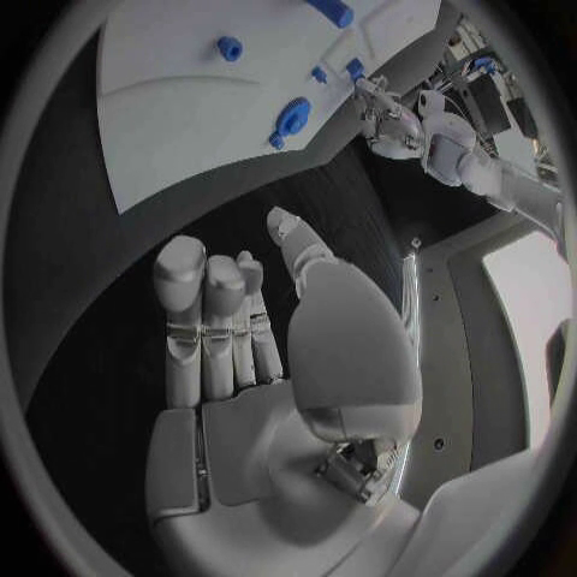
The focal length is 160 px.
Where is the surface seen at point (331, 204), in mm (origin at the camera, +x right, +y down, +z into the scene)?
(408, -572, 1289)

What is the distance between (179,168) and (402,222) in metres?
2.75

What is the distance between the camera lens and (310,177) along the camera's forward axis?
119.0 centimetres

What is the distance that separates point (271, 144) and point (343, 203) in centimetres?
137.0

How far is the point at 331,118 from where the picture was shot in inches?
11.60

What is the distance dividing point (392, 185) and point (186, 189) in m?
2.58

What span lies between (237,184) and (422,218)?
2.66 metres

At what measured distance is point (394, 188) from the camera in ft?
5.97

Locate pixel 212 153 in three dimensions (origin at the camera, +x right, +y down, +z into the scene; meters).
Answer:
(-0.089, -0.133, 0.161)

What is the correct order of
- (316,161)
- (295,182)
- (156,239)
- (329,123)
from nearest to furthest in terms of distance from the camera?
1. (156,239)
2. (329,123)
3. (316,161)
4. (295,182)

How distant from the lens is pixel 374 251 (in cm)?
162.2

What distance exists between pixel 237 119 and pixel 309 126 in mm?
198

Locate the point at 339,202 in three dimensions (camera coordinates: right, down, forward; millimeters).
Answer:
(516, -632, 1365)

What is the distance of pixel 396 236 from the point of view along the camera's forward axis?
2140mm

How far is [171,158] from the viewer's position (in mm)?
119

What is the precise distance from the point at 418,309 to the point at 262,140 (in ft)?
6.18

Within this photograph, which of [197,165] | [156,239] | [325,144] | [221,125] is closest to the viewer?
[221,125]

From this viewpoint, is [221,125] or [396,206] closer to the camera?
[221,125]

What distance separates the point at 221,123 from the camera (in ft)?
0.43

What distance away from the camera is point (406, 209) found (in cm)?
185.9

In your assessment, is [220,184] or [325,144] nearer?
[220,184]

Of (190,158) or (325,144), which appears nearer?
(190,158)

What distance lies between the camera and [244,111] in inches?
5.40
